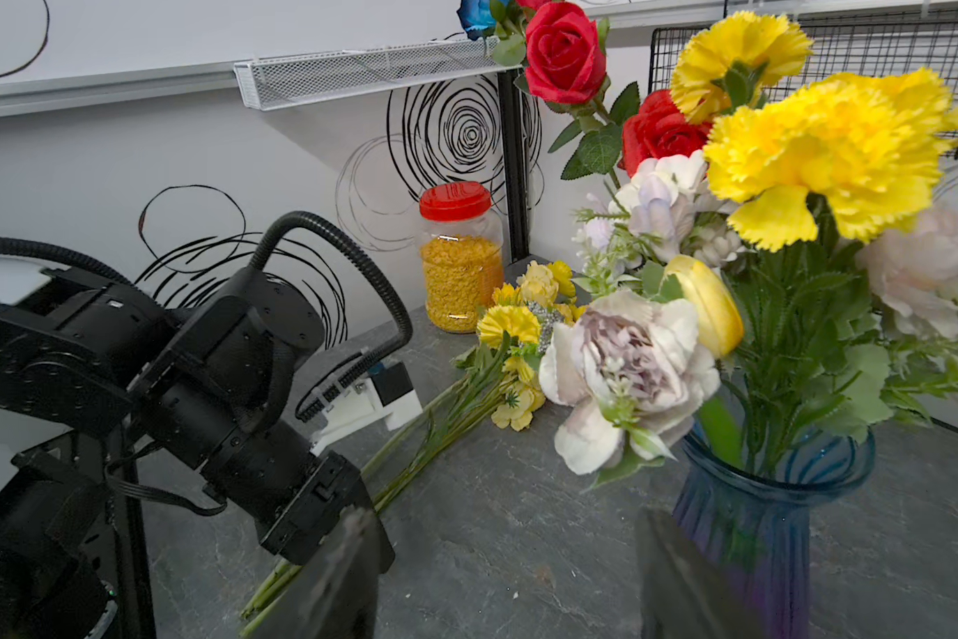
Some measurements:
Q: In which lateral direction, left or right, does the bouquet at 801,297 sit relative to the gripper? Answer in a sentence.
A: For alignment with the bouquet at 801,297, the direction of travel is right.
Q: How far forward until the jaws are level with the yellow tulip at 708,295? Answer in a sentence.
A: Counting only the direction the gripper points, the yellow tulip at 708,295 is ahead of the jaw tips by 11.5 cm.
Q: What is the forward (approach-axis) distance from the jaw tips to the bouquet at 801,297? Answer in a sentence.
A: Looking down the gripper's axis, the fingertips are behind the bouquet at 801,297 by 12.0 cm.
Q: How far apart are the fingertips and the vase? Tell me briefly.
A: Straight-line range from the fingertips to the vase: 20.0 cm.
